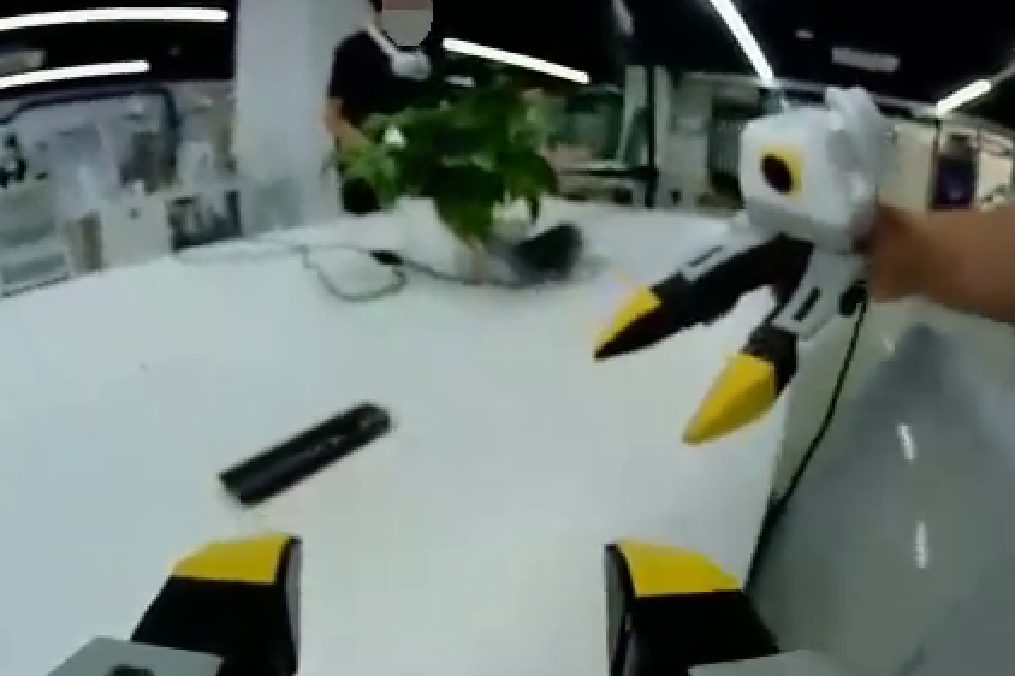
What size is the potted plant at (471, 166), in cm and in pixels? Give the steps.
Real size ≈ 30.9 cm
Opposite edges: (403, 222), (538, 113)
Size in pixels = sqrt((538 - 403)^2 + (222 - 113)^2) = 174 px
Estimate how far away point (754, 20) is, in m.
3.274
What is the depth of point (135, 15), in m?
3.105
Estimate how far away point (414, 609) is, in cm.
23.4
